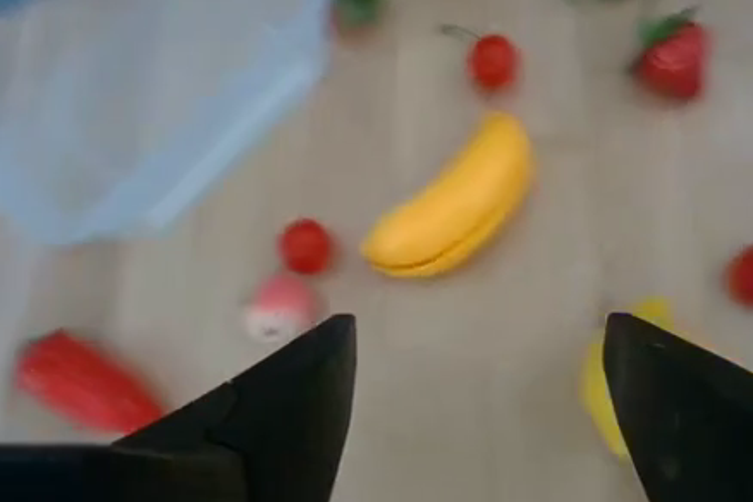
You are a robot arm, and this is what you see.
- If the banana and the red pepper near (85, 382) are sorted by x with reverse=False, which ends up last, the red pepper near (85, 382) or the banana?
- The banana.
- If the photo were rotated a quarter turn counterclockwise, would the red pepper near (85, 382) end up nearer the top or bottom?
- Bottom.
